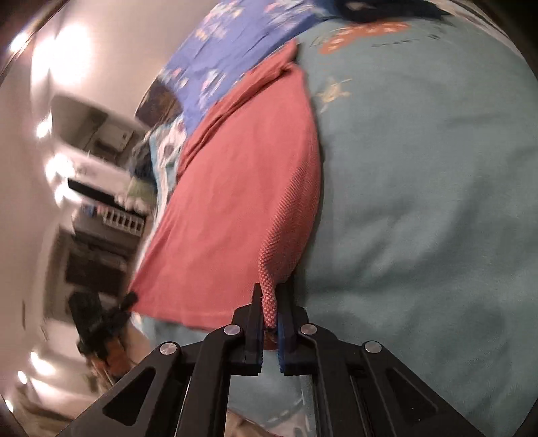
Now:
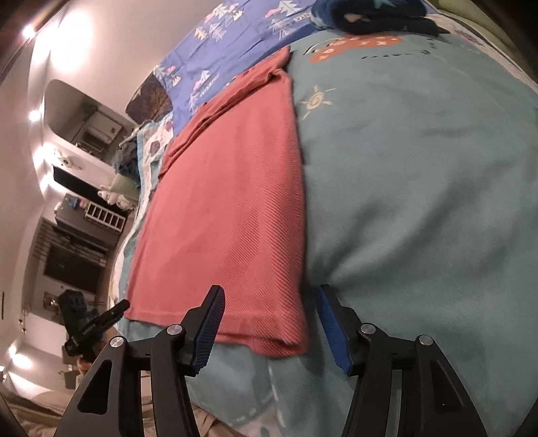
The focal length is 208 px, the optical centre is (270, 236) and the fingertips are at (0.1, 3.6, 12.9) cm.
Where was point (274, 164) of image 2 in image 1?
[297, 159]
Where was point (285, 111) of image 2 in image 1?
[302, 105]
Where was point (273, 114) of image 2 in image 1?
[290, 108]
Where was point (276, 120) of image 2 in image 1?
[295, 113]
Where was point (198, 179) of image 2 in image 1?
[217, 179]
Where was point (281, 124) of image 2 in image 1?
[300, 118]
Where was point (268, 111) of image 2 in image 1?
[284, 105]
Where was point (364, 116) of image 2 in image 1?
[385, 107]
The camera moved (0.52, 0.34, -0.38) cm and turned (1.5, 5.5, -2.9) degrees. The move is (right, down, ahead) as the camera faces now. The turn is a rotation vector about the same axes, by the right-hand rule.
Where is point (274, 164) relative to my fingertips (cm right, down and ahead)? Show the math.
In image 1: (297, 159)
Lens distortion: small
Without the rotation = (297, 159) rotated by (-1.5, -5.5, 2.9) degrees = (280, 167)
Parallax in x = 280 - 274 = 6 px, too small to triangulate
Depth ≈ 16.1 cm
Right of the camera ≈ 0.3 cm
Down from the camera ≈ -5.9 cm
From the fingertips = (right, down, depth) - fingertips = (0.3, -5.9, 16.1) - (0.1, 3.6, 12.9) = (0.2, -9.5, 3.2) cm
Would closing now pinch that exact spot? no
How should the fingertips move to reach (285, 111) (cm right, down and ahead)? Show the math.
In image 1: (302, 105)
Lens distortion: too large to triangulate
Depth ≈ 18.4 cm
Right of the camera ≈ 1.5 cm
Down from the camera ≈ -12.7 cm
From the fingertips = (right, down, depth) - fingertips = (1.5, -12.7, 18.4) - (0.1, 3.6, 12.9) = (1.4, -16.3, 5.5) cm
Would closing now pinch that exact spot? no
